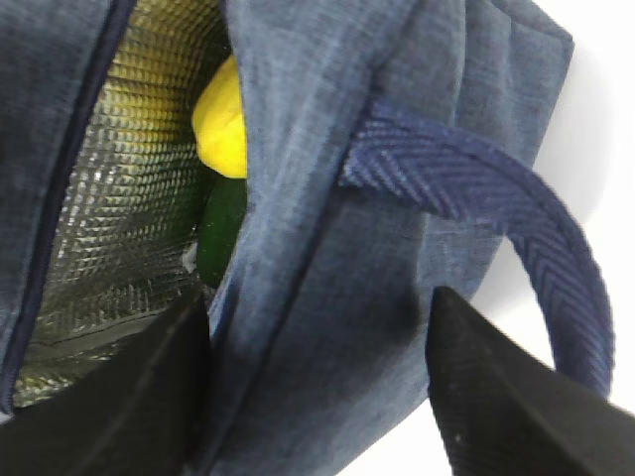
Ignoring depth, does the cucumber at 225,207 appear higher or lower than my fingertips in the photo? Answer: The cucumber at 225,207 is higher in the photo.
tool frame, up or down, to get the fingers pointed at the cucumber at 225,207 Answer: In the tool frame, pointing straight at the cucumber at 225,207 requires the gripper to move down.
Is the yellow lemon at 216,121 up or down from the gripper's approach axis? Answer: In gripper coordinates, pointing straight at the yellow lemon at 216,121 requires the gripper to move up.
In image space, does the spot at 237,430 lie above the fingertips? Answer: No.
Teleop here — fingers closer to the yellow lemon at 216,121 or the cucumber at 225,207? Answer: Between the yellow lemon at 216,121 and the cucumber at 225,207, the end effector is closest to the yellow lemon.
